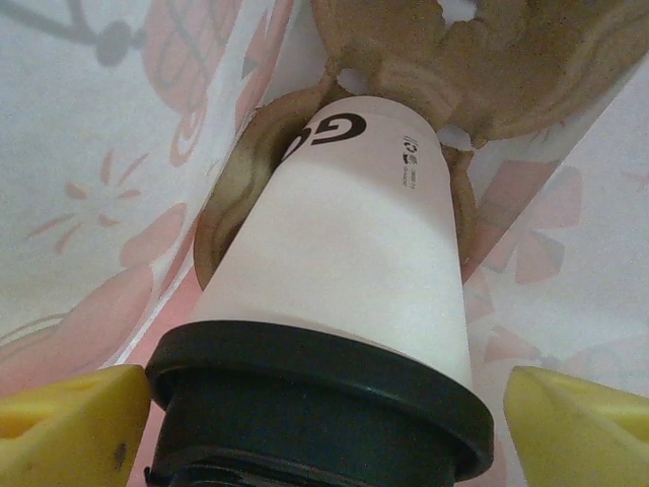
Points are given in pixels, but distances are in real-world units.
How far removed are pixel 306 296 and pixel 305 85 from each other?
127 mm

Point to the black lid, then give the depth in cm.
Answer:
(305,396), 7.5 cm

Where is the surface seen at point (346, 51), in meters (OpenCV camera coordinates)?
(0.010, -0.080, 0.165)

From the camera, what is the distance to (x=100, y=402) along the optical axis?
0.076 meters

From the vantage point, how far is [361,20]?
0.517 ft

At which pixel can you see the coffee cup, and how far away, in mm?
(345,255), 97 mm

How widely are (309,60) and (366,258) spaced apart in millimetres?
119

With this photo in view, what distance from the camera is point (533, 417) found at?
0.083m

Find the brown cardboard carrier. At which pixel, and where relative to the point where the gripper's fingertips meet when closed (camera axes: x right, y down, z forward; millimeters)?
(487, 61), offset (64, -106, 63)

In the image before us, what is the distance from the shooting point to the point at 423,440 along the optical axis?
0.255 ft

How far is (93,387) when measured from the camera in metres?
0.078

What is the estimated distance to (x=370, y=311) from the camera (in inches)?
3.48

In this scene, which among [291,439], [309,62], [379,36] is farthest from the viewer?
[309,62]

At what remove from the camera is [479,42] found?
0.157 meters

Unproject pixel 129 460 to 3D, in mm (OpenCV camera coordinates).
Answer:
(-43, 48, 88)

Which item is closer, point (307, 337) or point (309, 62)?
point (307, 337)

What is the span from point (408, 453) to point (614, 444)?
0.109 feet

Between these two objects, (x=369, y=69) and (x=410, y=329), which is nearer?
(x=410, y=329)

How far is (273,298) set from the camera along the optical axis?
8.9 centimetres

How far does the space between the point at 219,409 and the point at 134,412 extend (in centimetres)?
2.5
